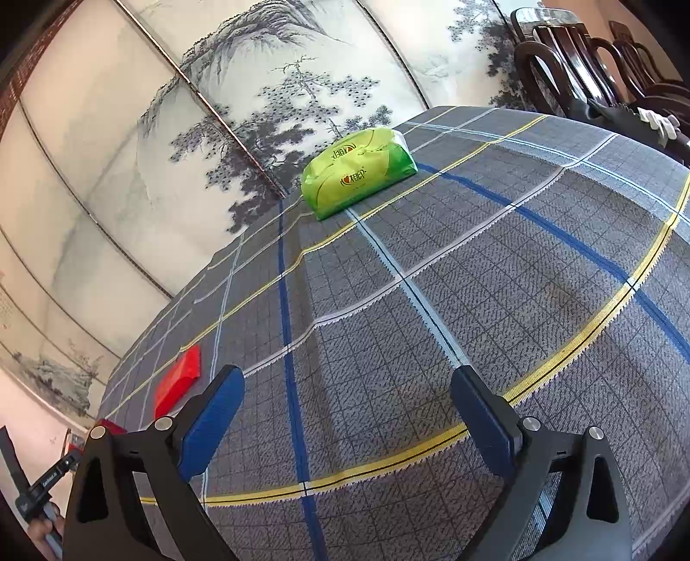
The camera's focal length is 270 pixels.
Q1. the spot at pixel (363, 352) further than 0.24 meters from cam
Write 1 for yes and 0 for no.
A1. 0

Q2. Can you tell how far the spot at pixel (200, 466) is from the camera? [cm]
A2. Its depth is about 6.2 centimeters.

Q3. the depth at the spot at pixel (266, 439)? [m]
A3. Somewhere near 0.153 meters.

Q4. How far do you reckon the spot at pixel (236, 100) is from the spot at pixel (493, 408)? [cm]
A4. I'd say 71.1 centimeters.

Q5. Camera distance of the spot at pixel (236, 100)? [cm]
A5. Maybe 47.3 centimeters.

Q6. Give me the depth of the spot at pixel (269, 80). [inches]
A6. Depth: 18.5 inches.

